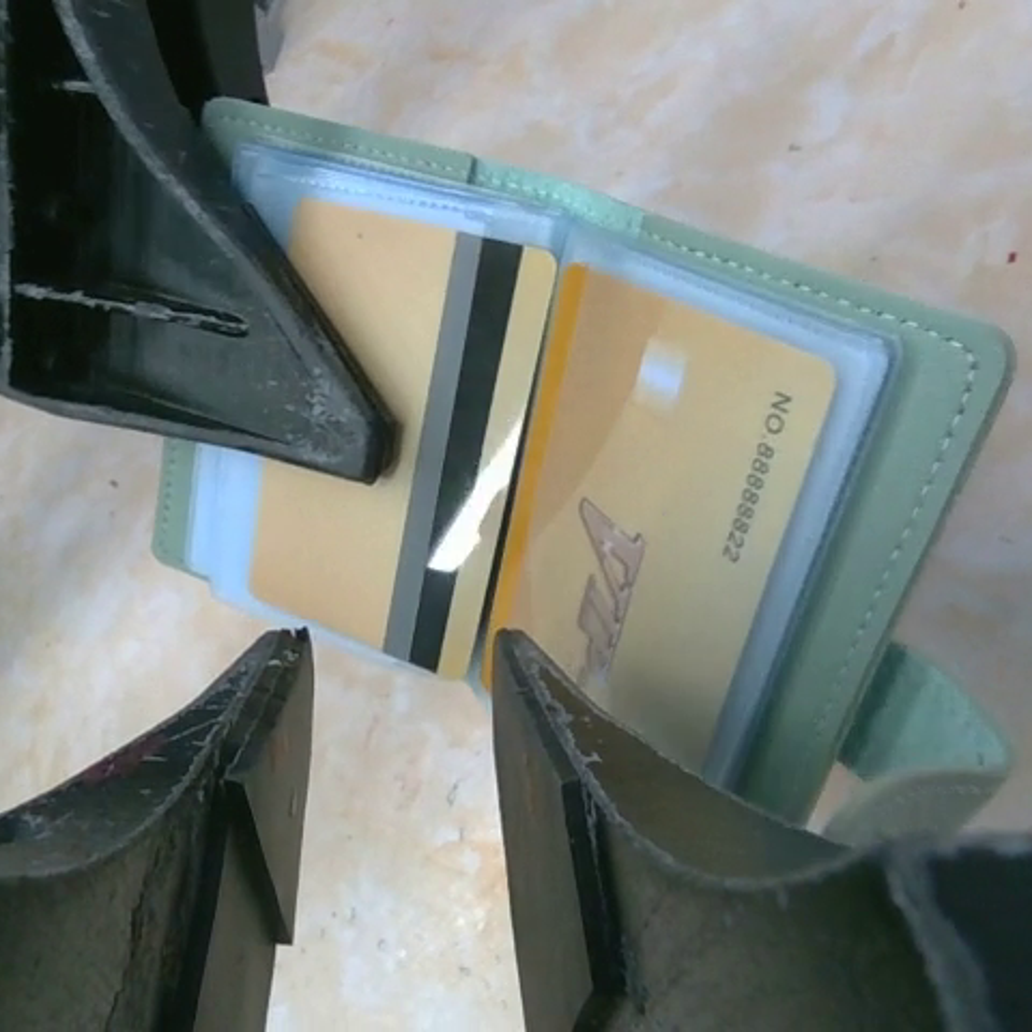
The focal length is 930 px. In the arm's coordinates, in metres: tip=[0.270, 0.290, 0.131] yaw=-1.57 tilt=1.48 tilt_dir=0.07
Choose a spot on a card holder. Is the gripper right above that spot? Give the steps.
Card holder: at (919, 360)
Spot straight below the gripper: (670, 823)
Gap right in the picture: about 0.083 m
Gap up in the picture: about 0.023 m
Picture right, in the arm's axes = (cos(yaw), sin(yaw)) = (cos(-1.57), sin(-1.57)) = (0.001, -1.000)
Picture up, in the arm's axes = (-sin(yaw), cos(yaw)) = (1.000, 0.001)
Move = gap right * picture right + gap up * picture up = 0.083 * (0.001, -1.000) + 0.023 * (1.000, 0.001) = (0.023, -0.083) m
Target = tip + move = (0.270, 0.290) + (0.023, -0.083) = (0.293, 0.207) m
Distance to move = sqrt(0.023^2 + (-0.083)^2) = 0.086 m
Lined up (within 0.02 m)? 0.086 >= 0.02, so no
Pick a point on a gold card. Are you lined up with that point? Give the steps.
Gold card: at (684, 403)
Spot straight below the gripper: (670, 823)
Gap right in the picture: about 0.051 m
Gap up in the picture: about 0.030 m
Picture right, in the arm's axes = (cos(yaw), sin(yaw)) = (cos(-1.57), sin(-1.57)) = (0.001, -1.000)
Picture up, in the arm's axes = (-sin(yaw), cos(yaw)) = (1.000, 0.001)
Move = gap right * picture right + gap up * picture up = 0.051 * (0.001, -1.000) + 0.030 * (1.000, 0.001) = (0.030, -0.051) m
Target = tip + move = (0.270, 0.290) + (0.030, -0.051) = (0.300, 0.239) m
Distance to move = sqrt(0.030^2 + (-0.051)^2) = 0.059 m
Lined up (within 0.02 m)? 0.059 >= 0.02, so no
